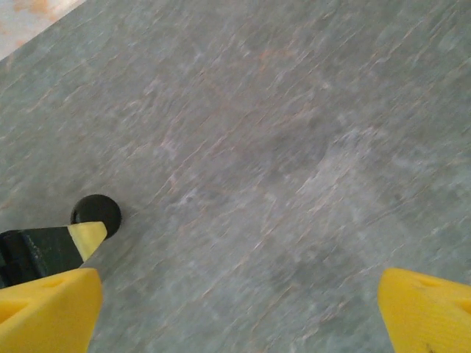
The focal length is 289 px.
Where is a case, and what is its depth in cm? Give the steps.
Pixel: (97, 213)
Endpoints: (75, 204), (120, 222)
Span in the image = √((120 − 75)² + (222 − 204)²) = 48 px
Physical span ≈ 4.9 cm
Distance = focal length × physical span / span in the image = 289 × 4.9 / 48 = 29.5 cm
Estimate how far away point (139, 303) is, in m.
0.300
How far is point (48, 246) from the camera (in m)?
0.242
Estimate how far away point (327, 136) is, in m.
0.286
